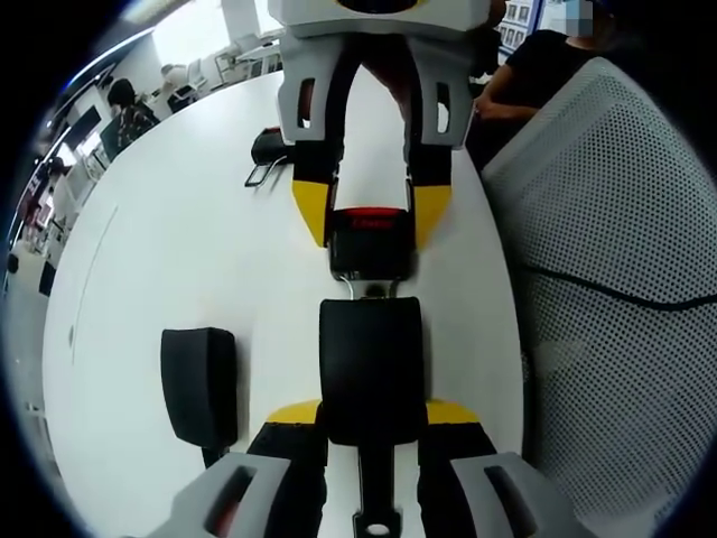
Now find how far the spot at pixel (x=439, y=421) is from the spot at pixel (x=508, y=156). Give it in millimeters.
214
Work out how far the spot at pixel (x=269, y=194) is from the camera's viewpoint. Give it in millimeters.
179
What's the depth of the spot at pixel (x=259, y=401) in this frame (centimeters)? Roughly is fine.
12
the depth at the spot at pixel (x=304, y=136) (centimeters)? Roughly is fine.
10
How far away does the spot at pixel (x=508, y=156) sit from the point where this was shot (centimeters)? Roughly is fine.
16
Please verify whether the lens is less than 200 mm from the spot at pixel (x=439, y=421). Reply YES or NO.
YES
